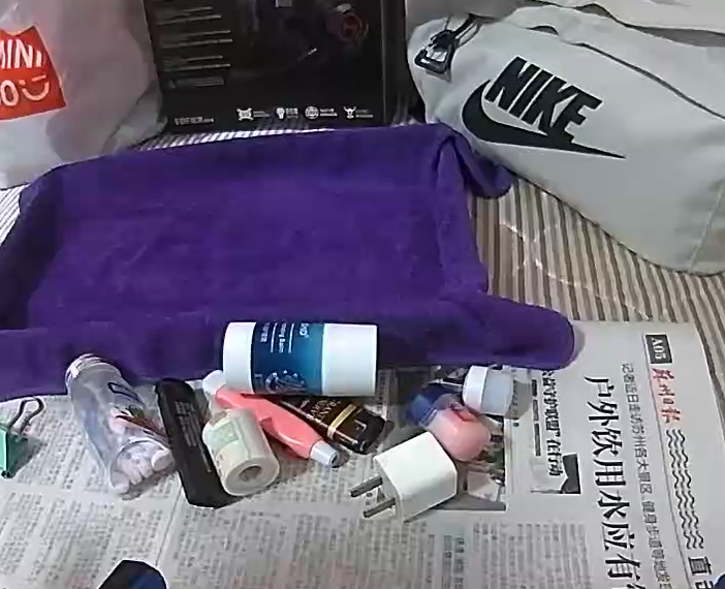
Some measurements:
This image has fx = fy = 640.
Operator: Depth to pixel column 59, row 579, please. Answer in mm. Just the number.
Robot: 255
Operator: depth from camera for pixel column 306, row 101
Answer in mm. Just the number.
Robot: 551
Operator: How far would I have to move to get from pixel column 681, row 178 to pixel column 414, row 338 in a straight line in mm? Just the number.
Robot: 189
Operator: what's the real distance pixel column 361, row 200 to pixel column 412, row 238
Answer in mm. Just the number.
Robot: 59
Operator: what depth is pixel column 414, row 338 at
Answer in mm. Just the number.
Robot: 327
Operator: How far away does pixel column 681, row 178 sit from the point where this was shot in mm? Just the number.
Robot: 343
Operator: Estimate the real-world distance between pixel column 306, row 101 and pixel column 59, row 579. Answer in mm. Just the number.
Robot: 432
